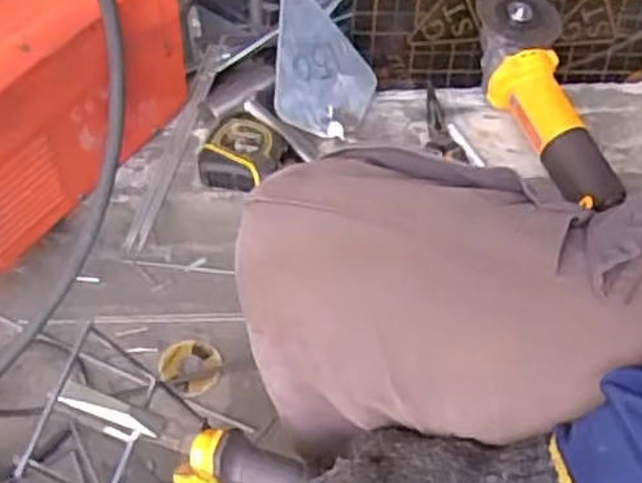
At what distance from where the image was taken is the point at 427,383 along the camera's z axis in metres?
0.348

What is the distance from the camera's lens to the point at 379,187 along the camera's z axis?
370mm

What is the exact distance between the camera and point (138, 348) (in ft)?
2.820

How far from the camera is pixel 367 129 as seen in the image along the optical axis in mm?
934

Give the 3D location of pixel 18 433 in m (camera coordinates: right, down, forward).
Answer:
(-0.283, 0.179, 0.790)

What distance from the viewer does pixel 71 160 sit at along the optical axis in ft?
2.602

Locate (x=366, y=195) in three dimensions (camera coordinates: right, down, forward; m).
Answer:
(0.020, -0.020, 0.367)

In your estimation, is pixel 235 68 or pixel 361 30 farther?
pixel 235 68

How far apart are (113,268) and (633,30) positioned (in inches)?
27.08

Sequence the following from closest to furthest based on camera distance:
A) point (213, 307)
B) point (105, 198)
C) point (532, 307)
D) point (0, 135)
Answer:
point (532, 307), point (0, 135), point (105, 198), point (213, 307)

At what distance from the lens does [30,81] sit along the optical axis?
0.692 meters

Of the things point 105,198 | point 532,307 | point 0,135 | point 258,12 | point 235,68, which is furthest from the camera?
point 258,12

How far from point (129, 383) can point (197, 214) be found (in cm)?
18.6

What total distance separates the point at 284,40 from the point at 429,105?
175 mm

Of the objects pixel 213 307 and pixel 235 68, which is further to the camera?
pixel 235 68

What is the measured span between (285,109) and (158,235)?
0.192 m

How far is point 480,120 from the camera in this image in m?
0.943

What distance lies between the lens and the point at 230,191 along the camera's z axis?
0.855 metres

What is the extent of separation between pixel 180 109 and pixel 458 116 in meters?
0.306

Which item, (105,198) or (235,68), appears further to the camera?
(235,68)

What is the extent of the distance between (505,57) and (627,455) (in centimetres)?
66.4

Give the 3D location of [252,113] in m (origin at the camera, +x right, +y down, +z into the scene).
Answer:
(-0.073, -0.135, 0.892)

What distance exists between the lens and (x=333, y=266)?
1.167 feet
